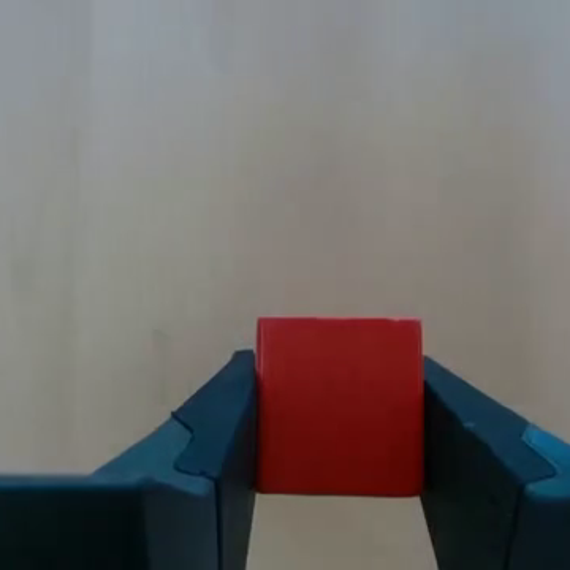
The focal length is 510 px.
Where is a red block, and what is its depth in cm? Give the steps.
Location: (339, 364)
Opposite edges: (340, 319), (340, 494)
Size in the image = 494 − 319 = 175 px
True size ≈ 2.9 cm
Depth = focal length × true size / size in the image = 510 × 2.9 / 175 = 8.5 cm
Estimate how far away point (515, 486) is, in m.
0.061
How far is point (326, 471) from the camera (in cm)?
8.5
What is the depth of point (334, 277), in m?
0.161
